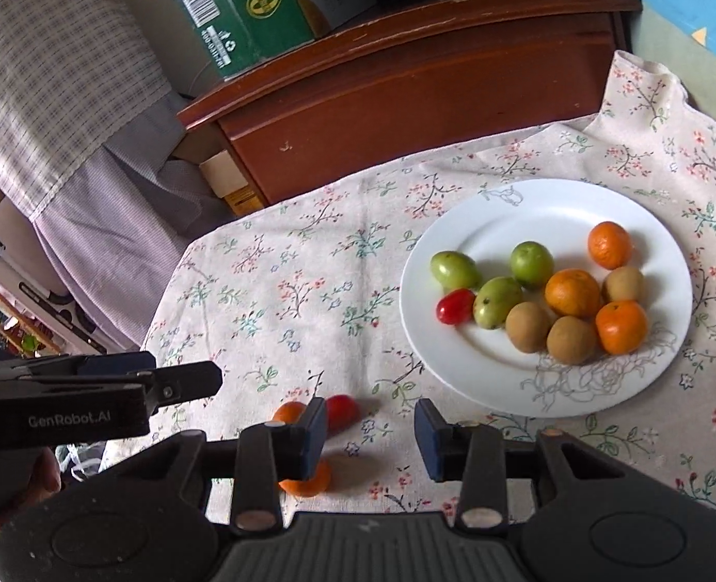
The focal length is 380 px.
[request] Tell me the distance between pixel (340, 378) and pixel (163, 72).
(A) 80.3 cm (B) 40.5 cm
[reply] A
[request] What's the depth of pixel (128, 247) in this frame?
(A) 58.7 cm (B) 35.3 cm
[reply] A
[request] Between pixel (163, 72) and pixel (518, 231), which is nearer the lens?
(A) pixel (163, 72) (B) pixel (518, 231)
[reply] B
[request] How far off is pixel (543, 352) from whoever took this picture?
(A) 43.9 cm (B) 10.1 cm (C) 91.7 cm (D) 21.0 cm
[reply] D
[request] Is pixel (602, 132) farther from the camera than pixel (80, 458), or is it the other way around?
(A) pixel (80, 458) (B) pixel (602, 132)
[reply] A
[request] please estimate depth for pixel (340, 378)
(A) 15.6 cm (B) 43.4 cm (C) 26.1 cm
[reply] C
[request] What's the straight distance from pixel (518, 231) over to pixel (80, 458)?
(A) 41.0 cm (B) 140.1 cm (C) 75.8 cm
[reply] C
